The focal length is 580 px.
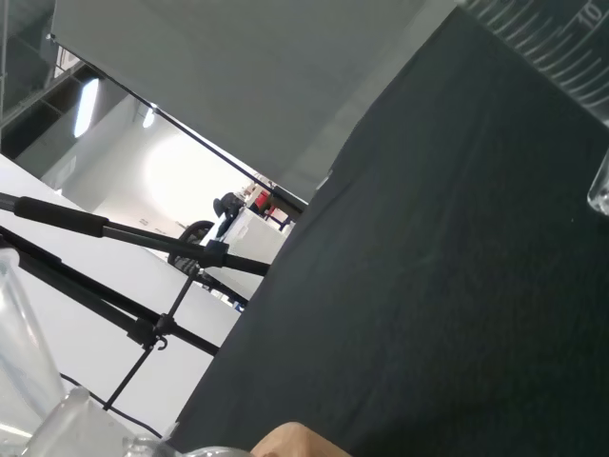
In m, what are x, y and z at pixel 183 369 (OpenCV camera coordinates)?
(-0.475, 0.539, 2.236)

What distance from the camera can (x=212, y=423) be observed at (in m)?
0.467

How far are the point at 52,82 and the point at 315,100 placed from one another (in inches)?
251.89

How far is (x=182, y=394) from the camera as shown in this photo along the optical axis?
2.180 m

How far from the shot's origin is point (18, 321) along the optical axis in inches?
6.32

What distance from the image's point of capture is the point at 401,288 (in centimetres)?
27.3

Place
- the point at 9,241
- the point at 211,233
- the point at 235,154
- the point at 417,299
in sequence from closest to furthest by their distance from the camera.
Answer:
the point at 417,299, the point at 9,241, the point at 235,154, the point at 211,233

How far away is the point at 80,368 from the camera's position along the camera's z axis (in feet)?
6.975

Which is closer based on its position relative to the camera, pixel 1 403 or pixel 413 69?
pixel 1 403

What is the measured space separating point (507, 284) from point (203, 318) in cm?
252.3

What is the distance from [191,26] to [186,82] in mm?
236

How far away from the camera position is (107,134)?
7670mm

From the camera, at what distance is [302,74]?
196.9 centimetres

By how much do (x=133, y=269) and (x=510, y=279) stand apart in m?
2.219

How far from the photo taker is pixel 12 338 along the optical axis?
15.8 centimetres

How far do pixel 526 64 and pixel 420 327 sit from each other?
181 millimetres

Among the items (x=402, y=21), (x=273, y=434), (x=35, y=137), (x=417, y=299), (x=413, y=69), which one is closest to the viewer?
(x=273, y=434)

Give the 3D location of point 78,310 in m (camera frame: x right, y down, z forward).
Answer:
(-0.851, 0.304, 2.181)

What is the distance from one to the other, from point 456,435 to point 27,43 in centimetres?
728.5

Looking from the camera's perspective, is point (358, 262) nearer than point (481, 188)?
No

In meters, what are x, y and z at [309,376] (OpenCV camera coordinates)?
(0.001, 0.079, 0.314)

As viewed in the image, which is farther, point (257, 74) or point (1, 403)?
point (257, 74)

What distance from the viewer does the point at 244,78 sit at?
2056mm
